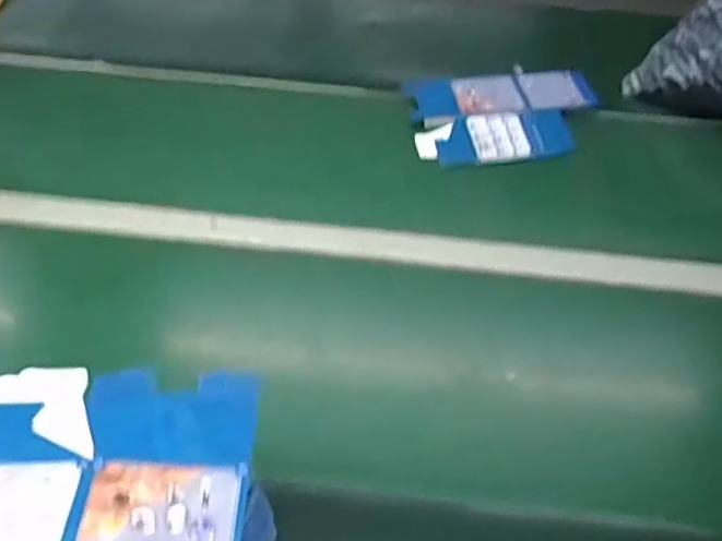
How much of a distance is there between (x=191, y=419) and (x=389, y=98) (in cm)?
54.0

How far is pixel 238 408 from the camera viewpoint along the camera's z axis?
0.379 metres

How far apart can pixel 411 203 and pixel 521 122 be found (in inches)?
6.36

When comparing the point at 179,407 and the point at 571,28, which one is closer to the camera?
the point at 179,407

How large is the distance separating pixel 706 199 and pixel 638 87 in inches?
7.79

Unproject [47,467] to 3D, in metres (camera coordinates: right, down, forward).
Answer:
(-0.160, 0.101, 0.355)

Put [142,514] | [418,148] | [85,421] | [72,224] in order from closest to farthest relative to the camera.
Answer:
[142,514] < [85,421] < [72,224] < [418,148]

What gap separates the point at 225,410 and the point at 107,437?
0.062 meters

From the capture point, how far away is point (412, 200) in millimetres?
843

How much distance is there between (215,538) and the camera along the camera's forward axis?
33.2 centimetres

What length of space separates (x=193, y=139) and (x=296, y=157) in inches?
6.04

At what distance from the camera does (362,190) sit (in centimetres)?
87.8

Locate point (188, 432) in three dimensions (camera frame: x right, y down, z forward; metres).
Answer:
(-0.092, 0.086, 0.369)

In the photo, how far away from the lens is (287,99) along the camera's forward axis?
0.894 m

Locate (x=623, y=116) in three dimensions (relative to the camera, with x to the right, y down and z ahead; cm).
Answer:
(33.3, -19.6, 88.2)

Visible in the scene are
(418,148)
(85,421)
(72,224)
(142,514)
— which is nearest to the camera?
(142,514)

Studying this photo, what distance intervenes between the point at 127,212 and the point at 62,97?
32.2cm

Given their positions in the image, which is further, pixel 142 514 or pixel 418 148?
pixel 418 148

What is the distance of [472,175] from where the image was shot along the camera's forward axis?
801 millimetres

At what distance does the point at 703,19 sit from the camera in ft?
2.769

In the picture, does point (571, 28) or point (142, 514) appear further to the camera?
point (571, 28)

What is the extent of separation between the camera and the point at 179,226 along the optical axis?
722 mm

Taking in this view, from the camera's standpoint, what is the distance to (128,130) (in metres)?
0.957
